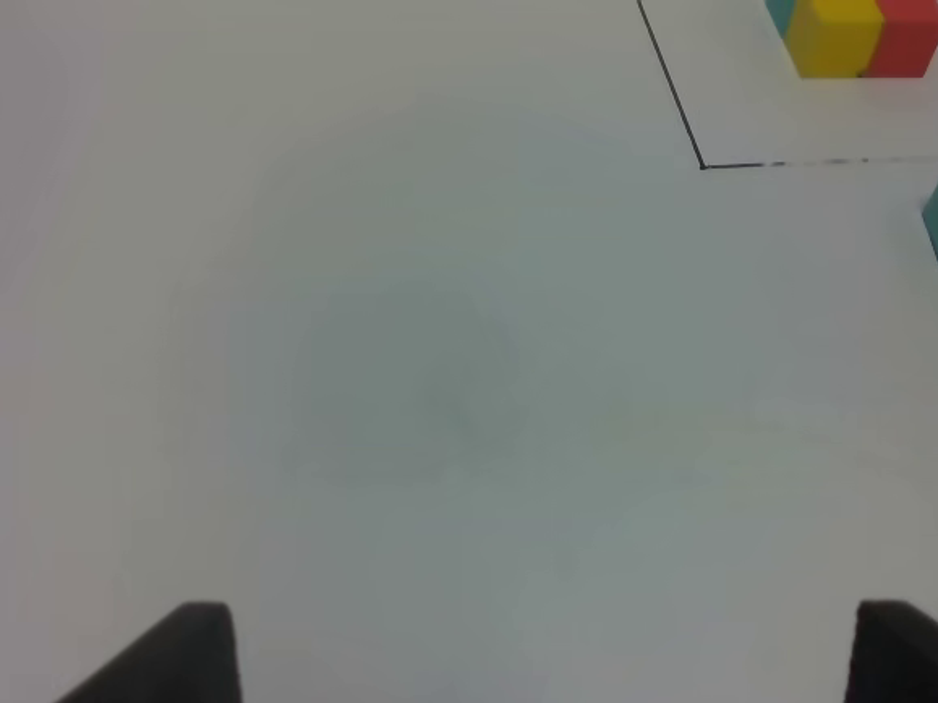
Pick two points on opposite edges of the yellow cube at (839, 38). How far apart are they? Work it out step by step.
Physical span ≈ 5.3 cm
Opposite edges: (786, 38), (878, 38)
Span in pixels = 878 - 786 = 92 px
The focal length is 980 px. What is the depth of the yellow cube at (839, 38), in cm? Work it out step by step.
Depth = focal length * physical span / span in pixels = 980 * 5.3 / 92 = 56.5 cm
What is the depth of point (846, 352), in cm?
45.2
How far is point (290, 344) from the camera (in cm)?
43.4
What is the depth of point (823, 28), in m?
0.549
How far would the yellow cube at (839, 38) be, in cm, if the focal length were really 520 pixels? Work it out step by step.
Depth = focal length * physical span / span in pixels = 520 * 5.3 / 92 = 30.0 cm
